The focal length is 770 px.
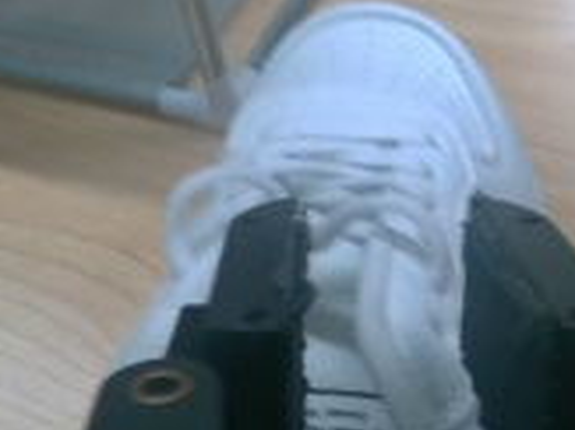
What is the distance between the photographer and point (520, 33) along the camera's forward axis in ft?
1.066

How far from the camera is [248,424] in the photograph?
0.253 ft

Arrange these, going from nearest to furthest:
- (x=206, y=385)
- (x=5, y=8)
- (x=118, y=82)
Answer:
(x=206, y=385)
(x=118, y=82)
(x=5, y=8)

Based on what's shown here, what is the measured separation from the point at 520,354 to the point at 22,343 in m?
0.217

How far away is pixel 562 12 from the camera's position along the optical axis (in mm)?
329

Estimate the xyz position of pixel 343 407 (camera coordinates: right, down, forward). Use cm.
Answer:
(1.2, 4.1, 16.3)

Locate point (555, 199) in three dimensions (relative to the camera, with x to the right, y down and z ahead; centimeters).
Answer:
(9.5, -0.6, 26.8)

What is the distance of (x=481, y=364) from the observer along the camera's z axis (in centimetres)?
9.4

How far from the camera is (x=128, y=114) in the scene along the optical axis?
12.89 inches

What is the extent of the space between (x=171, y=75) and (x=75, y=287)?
0.346 ft

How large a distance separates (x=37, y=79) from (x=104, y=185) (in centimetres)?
7.4

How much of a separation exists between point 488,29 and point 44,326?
0.711 ft

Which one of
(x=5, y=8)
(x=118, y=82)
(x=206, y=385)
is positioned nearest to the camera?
(x=206, y=385)

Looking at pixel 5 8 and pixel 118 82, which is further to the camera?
pixel 5 8

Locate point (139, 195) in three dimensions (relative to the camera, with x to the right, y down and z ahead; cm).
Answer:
(-5.7, -0.7, 29.8)

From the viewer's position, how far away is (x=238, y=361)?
77 millimetres

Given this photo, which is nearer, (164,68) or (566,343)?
(566,343)

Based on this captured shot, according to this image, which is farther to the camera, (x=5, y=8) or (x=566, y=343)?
(x=5, y=8)

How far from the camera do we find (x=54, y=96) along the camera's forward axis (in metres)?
0.341

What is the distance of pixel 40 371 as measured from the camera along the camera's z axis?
25.6 cm

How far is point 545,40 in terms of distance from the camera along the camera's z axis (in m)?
0.320

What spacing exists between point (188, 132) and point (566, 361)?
0.255 meters
